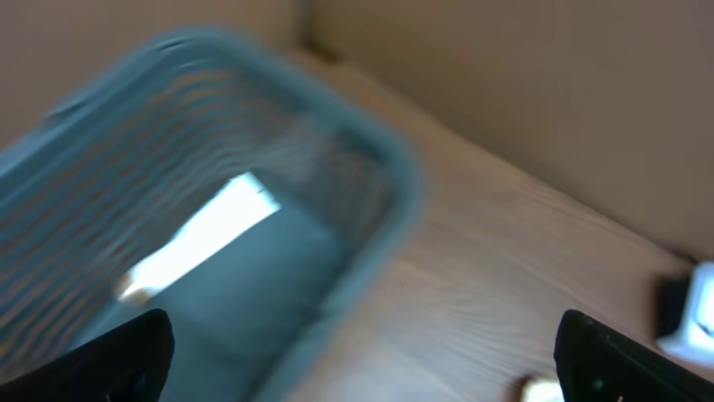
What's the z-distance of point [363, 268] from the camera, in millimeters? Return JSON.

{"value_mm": 297}

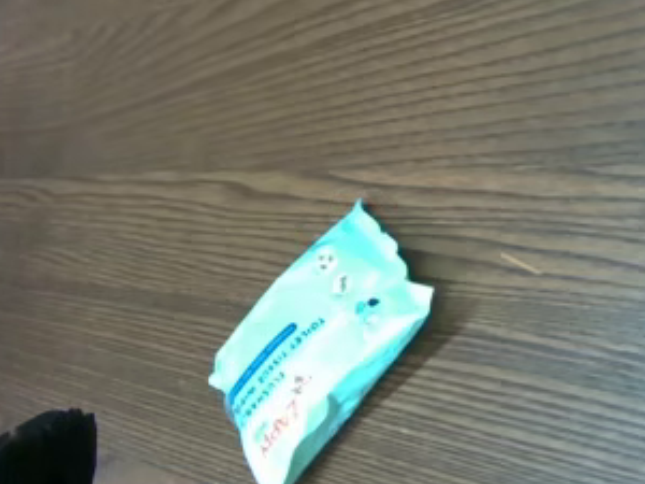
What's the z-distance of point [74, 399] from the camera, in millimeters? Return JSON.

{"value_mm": 450}

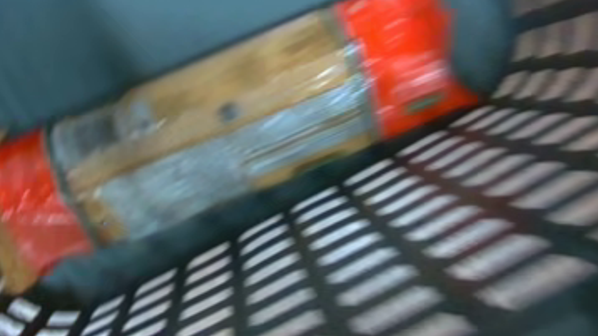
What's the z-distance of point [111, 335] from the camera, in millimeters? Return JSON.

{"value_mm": 278}

